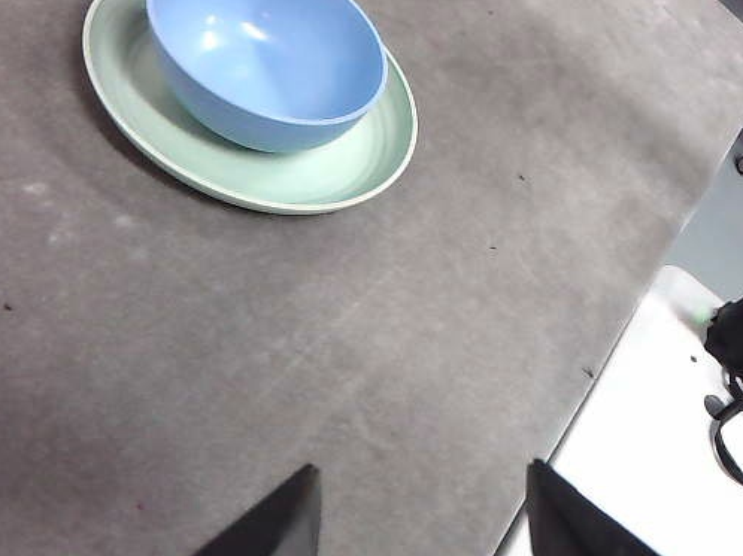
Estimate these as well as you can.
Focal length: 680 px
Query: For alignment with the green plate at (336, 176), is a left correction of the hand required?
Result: Yes
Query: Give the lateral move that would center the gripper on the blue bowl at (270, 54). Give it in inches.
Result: Left 4.0 inches
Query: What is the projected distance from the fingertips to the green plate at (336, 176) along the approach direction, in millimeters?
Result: 328 millimeters
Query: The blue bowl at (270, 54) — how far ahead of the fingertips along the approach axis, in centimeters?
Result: 36.9 centimeters
